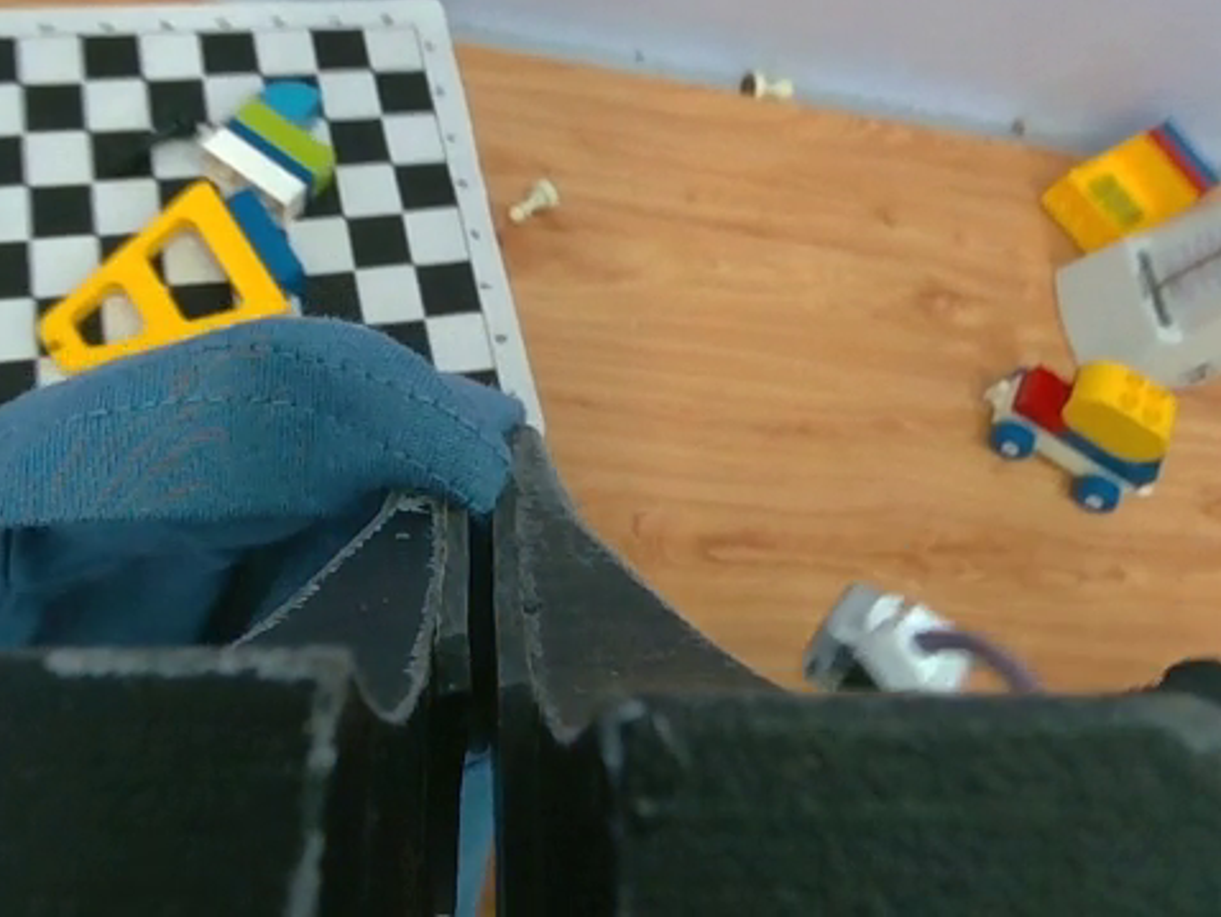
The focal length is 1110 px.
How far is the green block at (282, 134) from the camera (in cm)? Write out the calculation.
True size ≈ 6.6 cm
Edge pixels: (249, 105), (330, 175)
Size in the image = √((330 − 249)² + (175 − 105)²) = 107 px
Distance from the camera = focal length × true size / size in the image = 1110 × 6.6 / 107 = 68.5 cm
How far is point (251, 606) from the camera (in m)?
0.15
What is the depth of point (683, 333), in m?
0.71
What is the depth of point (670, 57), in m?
0.81
